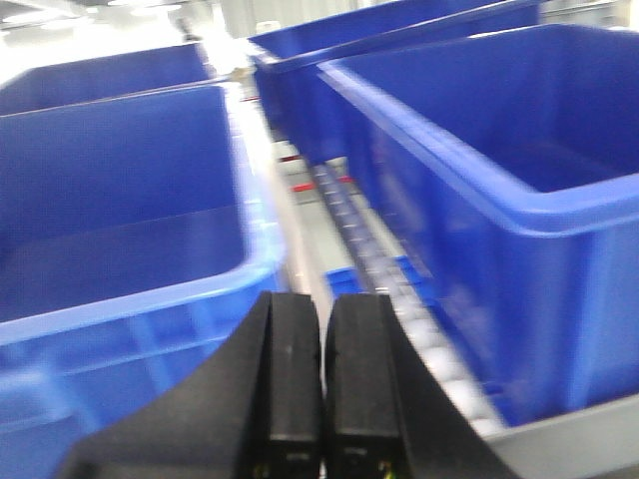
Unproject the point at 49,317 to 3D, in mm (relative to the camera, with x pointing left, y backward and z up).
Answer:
(112, -215, -43)

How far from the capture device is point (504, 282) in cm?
29.7

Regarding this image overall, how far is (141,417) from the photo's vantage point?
0.072 m

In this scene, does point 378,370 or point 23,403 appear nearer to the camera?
point 378,370

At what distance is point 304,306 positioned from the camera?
0.112m

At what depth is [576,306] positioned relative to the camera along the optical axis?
0.271 m

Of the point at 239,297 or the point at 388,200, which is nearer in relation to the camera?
the point at 239,297

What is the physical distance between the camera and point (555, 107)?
69.5cm

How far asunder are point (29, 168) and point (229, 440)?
1.985 feet

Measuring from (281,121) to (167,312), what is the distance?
59.7cm

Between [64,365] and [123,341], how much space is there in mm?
28

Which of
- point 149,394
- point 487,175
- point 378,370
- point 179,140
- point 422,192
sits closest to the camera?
point 378,370

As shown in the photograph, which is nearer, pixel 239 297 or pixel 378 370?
pixel 378 370

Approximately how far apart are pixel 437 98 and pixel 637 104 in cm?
23.5

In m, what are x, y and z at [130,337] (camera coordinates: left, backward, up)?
(0.081, -0.226, -0.055)

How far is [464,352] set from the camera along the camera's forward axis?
39.4 centimetres

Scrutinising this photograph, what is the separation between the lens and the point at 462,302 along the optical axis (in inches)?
15.04

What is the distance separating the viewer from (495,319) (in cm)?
32.3

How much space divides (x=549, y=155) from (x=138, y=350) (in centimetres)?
64.8

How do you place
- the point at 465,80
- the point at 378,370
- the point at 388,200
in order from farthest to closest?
the point at 465,80, the point at 388,200, the point at 378,370

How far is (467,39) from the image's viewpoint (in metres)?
0.661

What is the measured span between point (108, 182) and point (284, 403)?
22.63 inches

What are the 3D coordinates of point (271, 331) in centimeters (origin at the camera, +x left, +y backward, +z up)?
(0.8, -10.2, -2.4)
